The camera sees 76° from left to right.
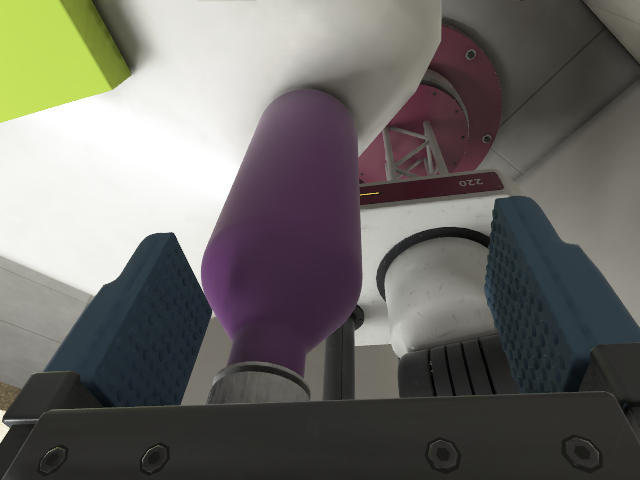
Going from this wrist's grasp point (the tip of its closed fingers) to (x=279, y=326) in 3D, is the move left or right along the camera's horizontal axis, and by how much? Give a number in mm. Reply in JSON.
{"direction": "left", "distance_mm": 19}

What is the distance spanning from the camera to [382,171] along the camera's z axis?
116.7 cm

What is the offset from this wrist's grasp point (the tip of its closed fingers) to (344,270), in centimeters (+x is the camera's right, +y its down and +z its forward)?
(0.5, 0.5, 3.1)

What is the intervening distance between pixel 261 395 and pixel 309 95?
0.20 meters

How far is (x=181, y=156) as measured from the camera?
313 mm

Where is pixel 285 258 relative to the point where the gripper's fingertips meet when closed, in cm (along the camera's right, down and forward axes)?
(-1.7, 0.0, 2.1)

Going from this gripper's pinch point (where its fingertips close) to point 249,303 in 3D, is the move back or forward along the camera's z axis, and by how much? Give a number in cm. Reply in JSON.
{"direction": "forward", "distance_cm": 1.8}

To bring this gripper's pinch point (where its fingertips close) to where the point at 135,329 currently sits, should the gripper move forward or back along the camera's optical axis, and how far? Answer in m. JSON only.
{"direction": "back", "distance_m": 0.028}

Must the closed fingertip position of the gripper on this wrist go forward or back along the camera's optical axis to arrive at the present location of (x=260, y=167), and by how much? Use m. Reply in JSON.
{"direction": "forward", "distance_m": 0.063}

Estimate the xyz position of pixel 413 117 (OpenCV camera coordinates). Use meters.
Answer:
(0.244, -0.320, 1.062)

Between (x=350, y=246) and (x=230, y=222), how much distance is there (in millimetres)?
50

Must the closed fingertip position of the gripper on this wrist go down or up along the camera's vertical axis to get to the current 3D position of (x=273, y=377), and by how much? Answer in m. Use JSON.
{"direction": "down", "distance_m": 0.036}

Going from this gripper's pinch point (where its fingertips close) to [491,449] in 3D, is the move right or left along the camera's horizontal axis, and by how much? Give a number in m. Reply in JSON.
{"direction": "right", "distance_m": 0.019}

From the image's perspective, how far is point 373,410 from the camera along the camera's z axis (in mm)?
63

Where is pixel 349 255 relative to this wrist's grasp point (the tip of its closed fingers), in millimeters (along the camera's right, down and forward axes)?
(8, -1, 35)

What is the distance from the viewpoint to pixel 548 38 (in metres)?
1.07

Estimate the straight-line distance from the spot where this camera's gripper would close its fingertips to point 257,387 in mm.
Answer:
45

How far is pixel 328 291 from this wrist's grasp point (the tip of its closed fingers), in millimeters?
29

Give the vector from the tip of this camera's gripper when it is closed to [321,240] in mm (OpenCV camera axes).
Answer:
(-4, -7, 27)

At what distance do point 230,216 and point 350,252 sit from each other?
0.171 feet
